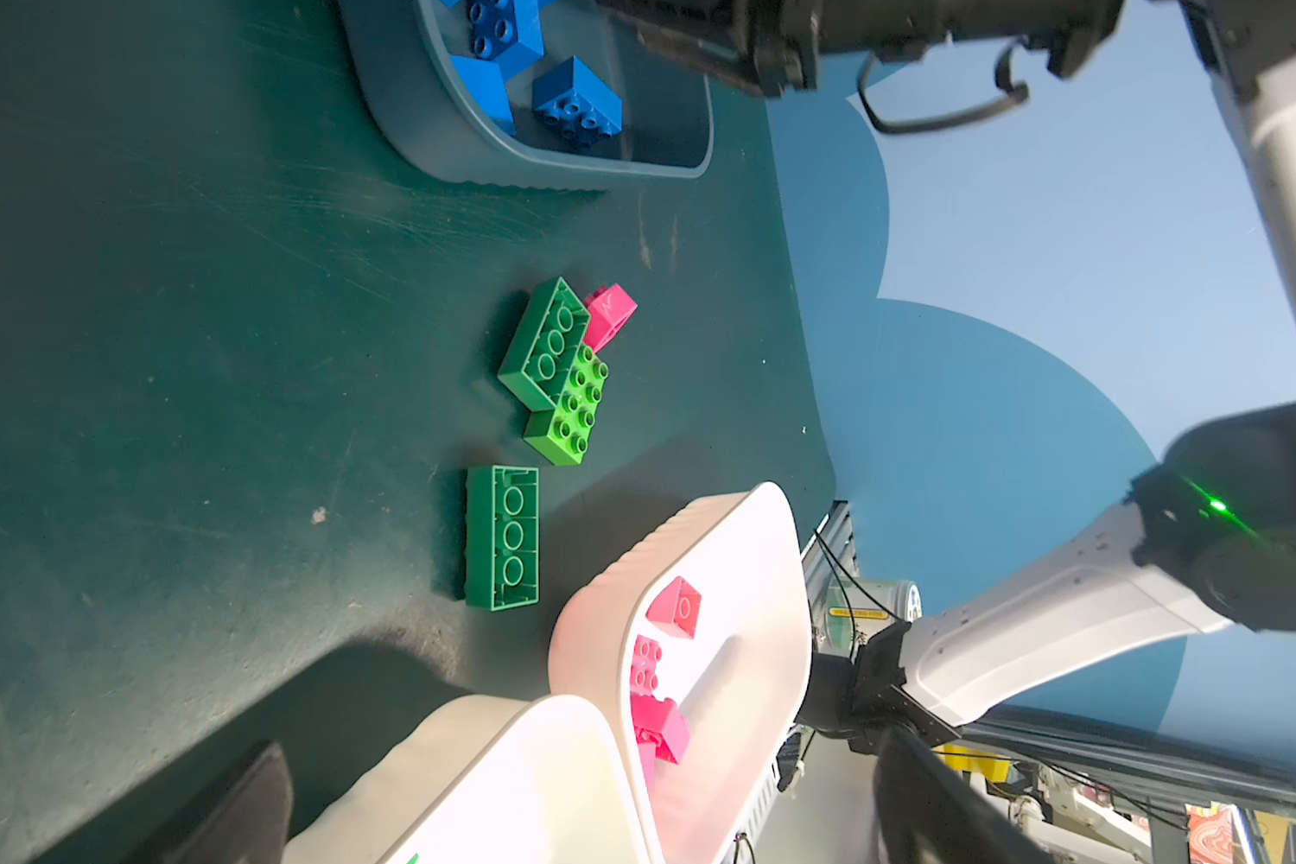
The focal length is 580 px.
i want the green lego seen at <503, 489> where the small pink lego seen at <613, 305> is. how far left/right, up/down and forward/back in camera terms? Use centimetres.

5.6 to the right; 9.4 up; 6.5 forward

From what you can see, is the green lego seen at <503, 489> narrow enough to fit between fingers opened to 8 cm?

yes

